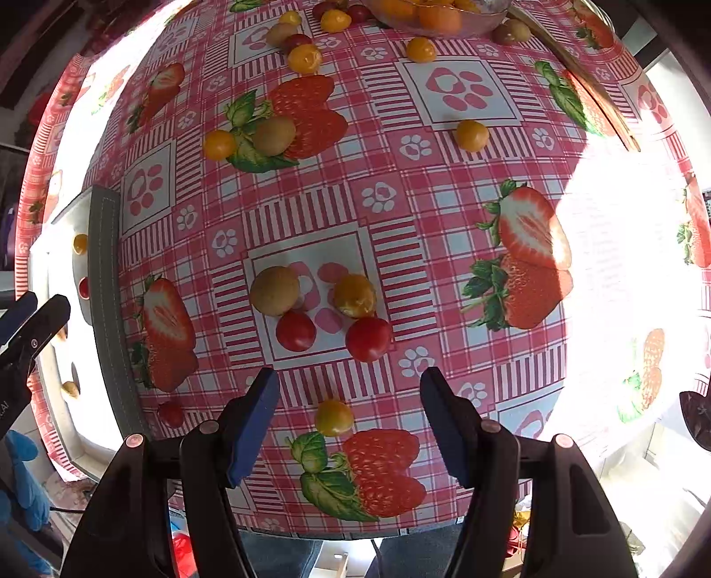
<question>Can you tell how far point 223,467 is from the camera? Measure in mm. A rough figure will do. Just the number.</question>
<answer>59</answer>
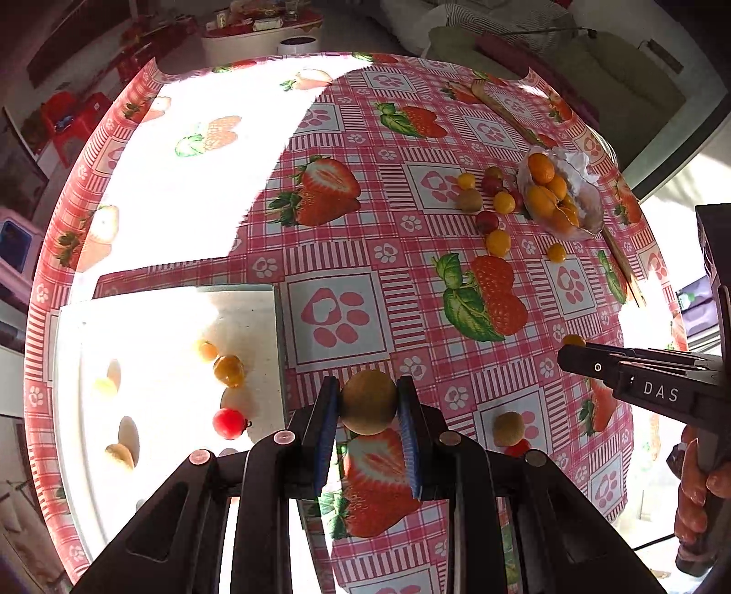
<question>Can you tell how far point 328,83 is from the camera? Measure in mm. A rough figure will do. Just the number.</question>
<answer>303</answer>
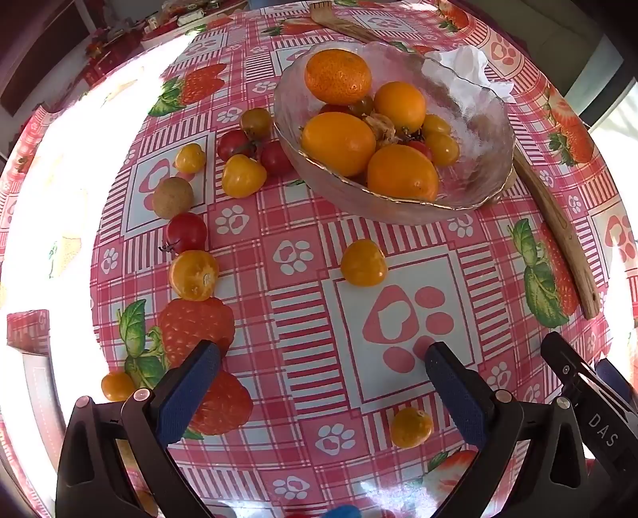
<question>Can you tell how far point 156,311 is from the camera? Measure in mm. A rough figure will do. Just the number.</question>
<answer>114</answer>
